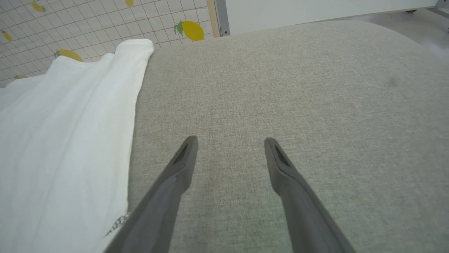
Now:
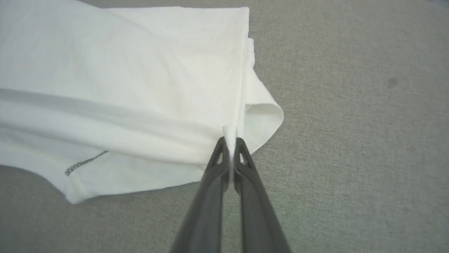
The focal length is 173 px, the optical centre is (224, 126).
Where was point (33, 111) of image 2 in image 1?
out of view
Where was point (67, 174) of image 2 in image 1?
out of view
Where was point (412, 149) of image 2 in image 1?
[401, 206]
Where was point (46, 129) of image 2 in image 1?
out of view
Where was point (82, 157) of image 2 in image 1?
out of view
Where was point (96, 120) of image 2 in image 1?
out of view
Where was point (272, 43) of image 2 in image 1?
[177, 116]
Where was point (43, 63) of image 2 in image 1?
out of view
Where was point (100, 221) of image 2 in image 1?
out of view
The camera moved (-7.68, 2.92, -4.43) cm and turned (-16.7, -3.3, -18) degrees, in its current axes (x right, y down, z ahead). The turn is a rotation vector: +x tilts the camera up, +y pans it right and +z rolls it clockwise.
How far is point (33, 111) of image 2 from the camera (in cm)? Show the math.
Same point in image 1: out of view, so can't triangulate
Depth by eye ≈ 14.5 cm
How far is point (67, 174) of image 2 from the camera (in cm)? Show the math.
Same point in image 1: out of view, so can't triangulate
Depth by eye ≈ 13.9 cm
